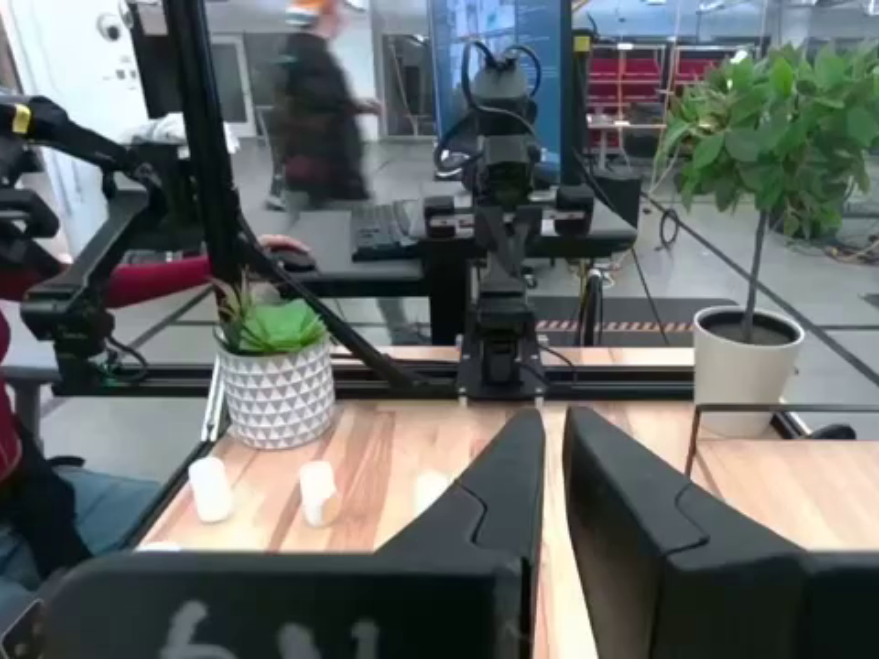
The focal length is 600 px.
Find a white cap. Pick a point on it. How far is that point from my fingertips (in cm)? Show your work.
Where the fingertips would meet: at (555, 436), depth ≈ 10.9 cm
White cap: at (207, 469), depth ≈ 66.4 cm
Ahead = object depth − fingertip depth = 66.4 − 10.9 = 55.5 cm
Right of the fingertips ≈ -33.5 cm
Down from the fingertips ≈ 13.2 cm
Straight-line distance = √(ahead² + right² + down²) = √(55.5² + (-33.5)² + 13.2²) = 66.2 cm
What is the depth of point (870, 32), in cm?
450.6
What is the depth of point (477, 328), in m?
0.808
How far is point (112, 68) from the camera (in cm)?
452.3
